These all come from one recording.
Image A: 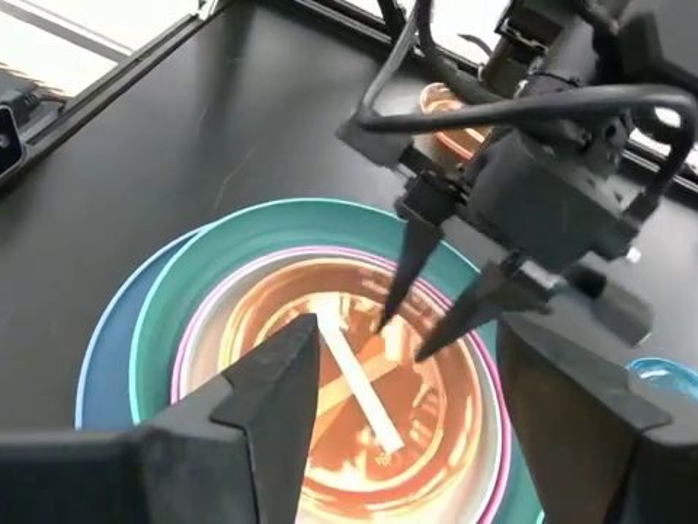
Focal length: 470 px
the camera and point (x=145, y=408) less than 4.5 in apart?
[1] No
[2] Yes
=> 1
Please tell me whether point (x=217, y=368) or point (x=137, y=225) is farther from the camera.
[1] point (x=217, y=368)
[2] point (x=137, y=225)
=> 2
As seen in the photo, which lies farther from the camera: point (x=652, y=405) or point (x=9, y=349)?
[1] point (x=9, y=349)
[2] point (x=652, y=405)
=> 1
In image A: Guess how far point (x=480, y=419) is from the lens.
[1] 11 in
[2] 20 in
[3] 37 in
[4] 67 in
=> 1
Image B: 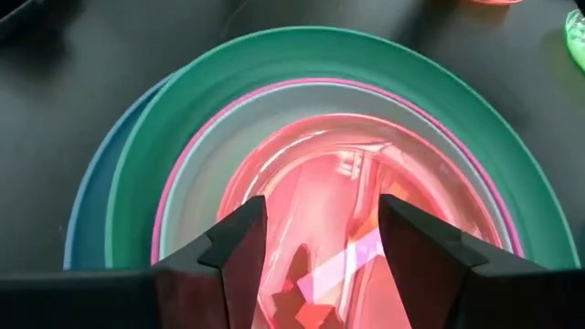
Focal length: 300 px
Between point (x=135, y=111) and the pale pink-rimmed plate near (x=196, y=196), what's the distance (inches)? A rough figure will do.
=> 3 in
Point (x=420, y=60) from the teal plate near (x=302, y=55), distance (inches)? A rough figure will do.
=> 3 in
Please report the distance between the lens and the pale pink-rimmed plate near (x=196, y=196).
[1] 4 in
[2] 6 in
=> 2
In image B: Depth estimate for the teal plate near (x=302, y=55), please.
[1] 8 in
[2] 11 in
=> 1
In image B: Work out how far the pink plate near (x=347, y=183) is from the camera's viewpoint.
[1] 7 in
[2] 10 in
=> 1
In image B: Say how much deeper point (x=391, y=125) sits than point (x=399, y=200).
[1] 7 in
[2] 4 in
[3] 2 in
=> 2
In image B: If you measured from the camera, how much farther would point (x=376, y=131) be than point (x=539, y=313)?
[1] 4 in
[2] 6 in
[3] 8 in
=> 2
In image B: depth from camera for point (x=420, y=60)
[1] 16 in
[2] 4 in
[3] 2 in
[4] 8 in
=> 4
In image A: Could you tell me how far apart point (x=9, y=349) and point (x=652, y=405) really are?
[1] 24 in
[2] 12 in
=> 2
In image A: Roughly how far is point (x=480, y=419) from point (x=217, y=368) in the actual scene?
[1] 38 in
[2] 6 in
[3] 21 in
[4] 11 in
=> 2
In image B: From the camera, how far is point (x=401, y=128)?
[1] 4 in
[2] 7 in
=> 2
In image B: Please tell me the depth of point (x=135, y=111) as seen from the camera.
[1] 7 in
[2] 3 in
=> 1
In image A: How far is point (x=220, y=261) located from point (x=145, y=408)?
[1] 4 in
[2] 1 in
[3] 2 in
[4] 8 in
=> 1
